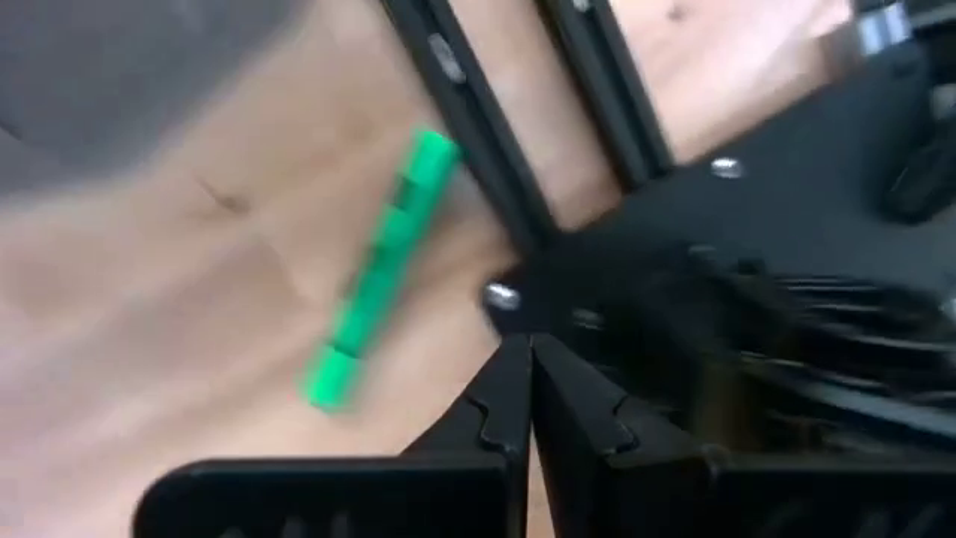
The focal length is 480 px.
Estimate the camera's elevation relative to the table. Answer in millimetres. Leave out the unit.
209

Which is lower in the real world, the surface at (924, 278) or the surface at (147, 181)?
surface at (147, 181)

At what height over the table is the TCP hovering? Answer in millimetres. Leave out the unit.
109

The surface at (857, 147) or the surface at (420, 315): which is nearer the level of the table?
surface at (420, 315)

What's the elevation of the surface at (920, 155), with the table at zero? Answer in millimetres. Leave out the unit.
27

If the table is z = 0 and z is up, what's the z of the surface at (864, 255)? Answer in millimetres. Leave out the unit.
27

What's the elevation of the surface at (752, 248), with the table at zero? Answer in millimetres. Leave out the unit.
26

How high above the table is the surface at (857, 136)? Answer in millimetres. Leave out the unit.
25

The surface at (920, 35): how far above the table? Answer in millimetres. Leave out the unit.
16

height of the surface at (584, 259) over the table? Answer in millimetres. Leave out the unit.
24

